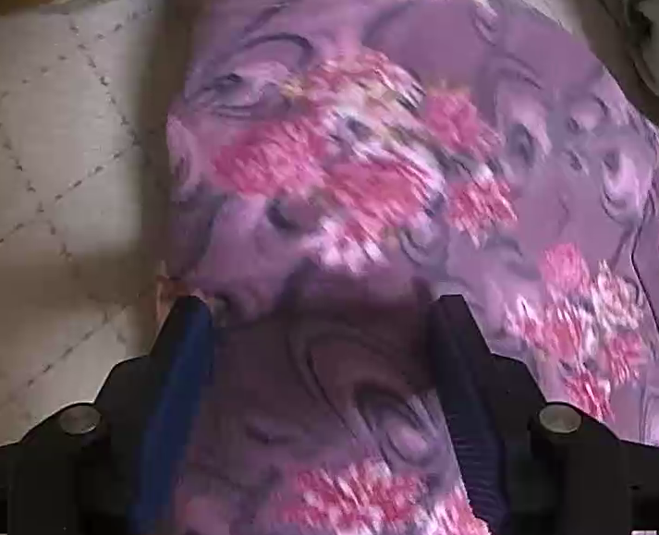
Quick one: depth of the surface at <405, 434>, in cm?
Approx. 11.5 cm.
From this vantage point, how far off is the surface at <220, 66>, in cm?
Approx. 12.3 cm.
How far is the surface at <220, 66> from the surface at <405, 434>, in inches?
Approx. 3.6 in.
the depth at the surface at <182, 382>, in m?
Approx. 0.097 m.
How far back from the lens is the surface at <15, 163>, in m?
Approx. 0.136 m.
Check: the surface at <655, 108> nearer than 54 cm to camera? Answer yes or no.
Yes.
